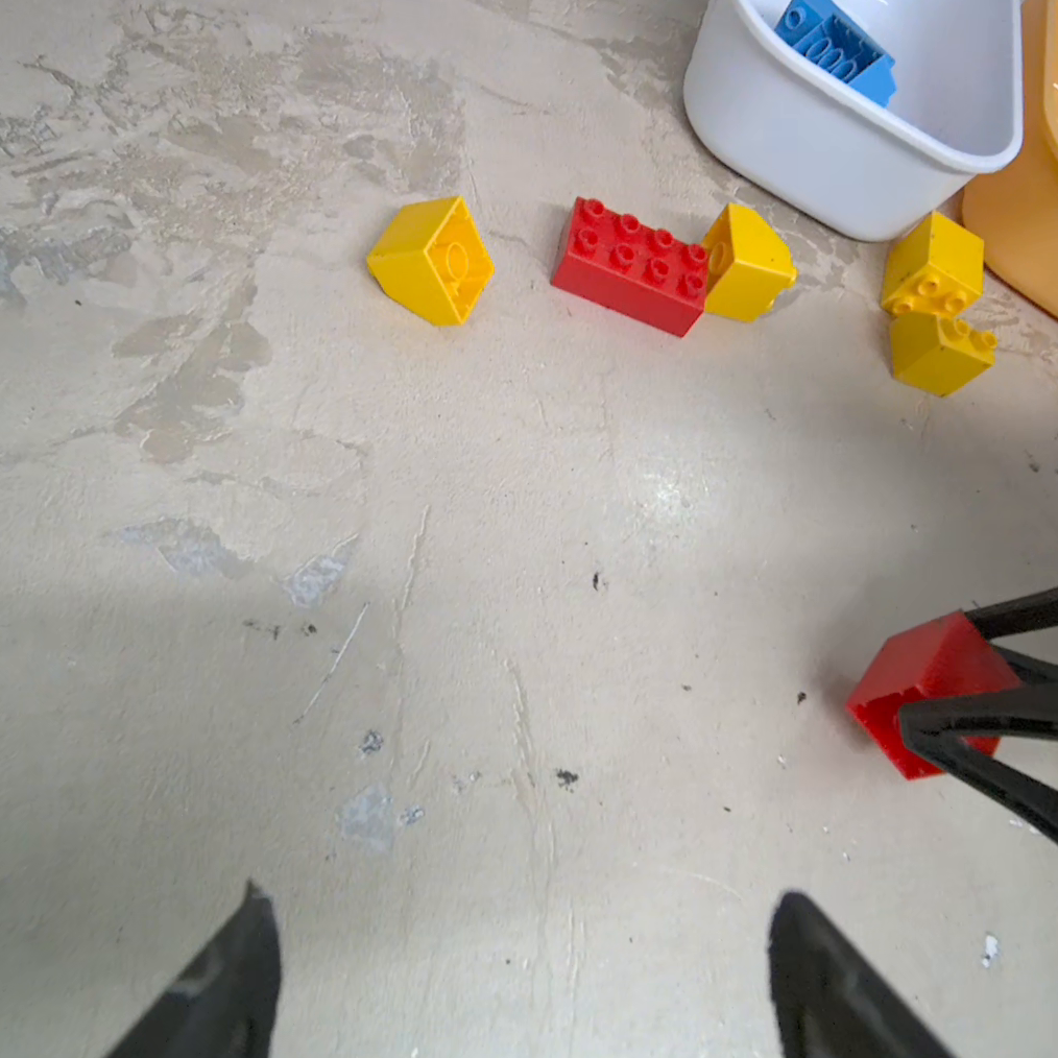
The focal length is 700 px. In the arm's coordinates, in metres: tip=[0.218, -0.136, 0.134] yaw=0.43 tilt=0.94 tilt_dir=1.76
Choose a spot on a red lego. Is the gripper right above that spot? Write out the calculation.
Red lego: pixel (629, 268)
Going straight down, the gripper lands at: (385, 900)
Offset right in the image ≈ 0.081 m
Offset up in the image ≈ 0.218 m
Image right, in the arm's axes = (cos(yaw), sin(yaw)) = (cos(0.43), sin(0.43)) = (0.909, 0.417)
Image up, in the arm's axes = (-sin(yaw), cos(yaw)) = (-0.417, 0.909)
Move = offset right × image right + offset up × image up = 0.081 × (0.909, 0.417) + 0.218 × (-0.417, 0.909) = (-0.017, 0.232) m
Goal = tip + move = (0.218, -0.136) + (-0.017, 0.232) = (0.201, 0.096) m
Distance to move = √((-0.017)² + 0.232²) = 0.233 m
Lined up (within 0.02 m)? 0.233 ≥ 0.02, so no
